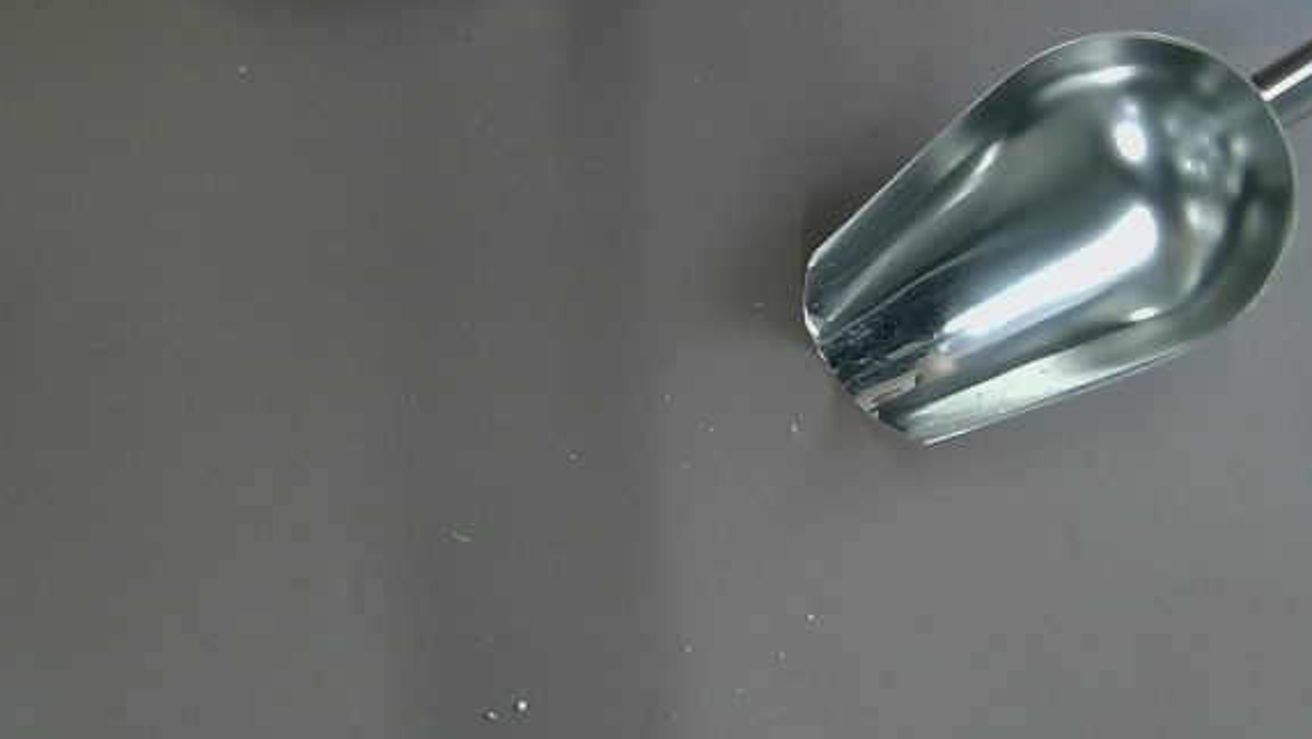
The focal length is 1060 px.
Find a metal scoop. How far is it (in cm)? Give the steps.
Position in the image: (1058, 246)
Opposite edges: (1086, 37), (1198, 341)
Size in pixels = sqrt((1198 - 1086)^2 + (341 - 37)^2) = 324 px
Real size ≈ 9.7 cm
Distance = focal length * real size / size in pixels = 1060 * 9.7 / 324 = 31.7 cm
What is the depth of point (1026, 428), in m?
0.35
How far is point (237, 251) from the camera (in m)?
0.36
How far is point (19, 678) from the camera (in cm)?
36.7
